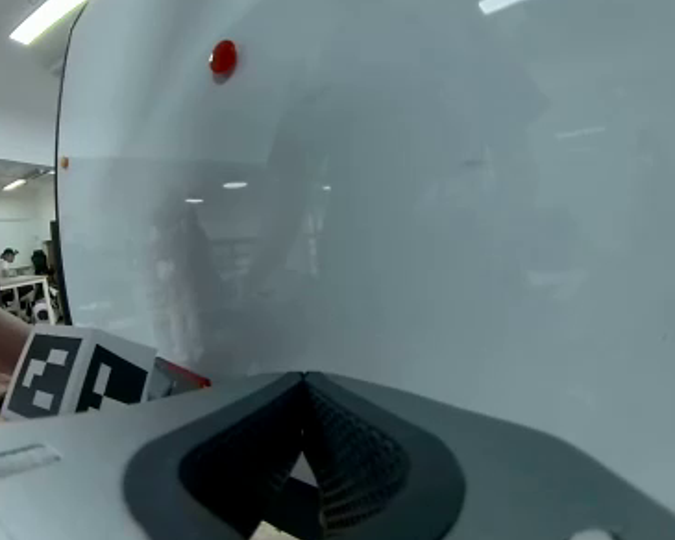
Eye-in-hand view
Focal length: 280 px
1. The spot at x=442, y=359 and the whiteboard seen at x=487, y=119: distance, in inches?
Measured point to point, the spot at x=442, y=359 and the whiteboard seen at x=487, y=119 are 5.4 in apart.
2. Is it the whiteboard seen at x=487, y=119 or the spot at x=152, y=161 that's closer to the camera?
The nearer to the camera, of the whiteboard seen at x=487, y=119 and the spot at x=152, y=161, is the whiteboard seen at x=487, y=119.
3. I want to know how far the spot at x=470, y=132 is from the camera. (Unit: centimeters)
The spot at x=470, y=132 is at a depth of 13.3 cm.
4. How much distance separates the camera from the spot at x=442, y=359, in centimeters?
From the viewpoint of this photo, the spot at x=442, y=359 is 16.3 cm away.
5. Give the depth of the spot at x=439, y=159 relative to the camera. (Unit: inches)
The estimated depth of the spot at x=439, y=159 from the camera is 5.6 in.
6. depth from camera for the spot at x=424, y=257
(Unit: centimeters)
Along the camera's viewing axis, the spot at x=424, y=257 is 15.8 cm out.
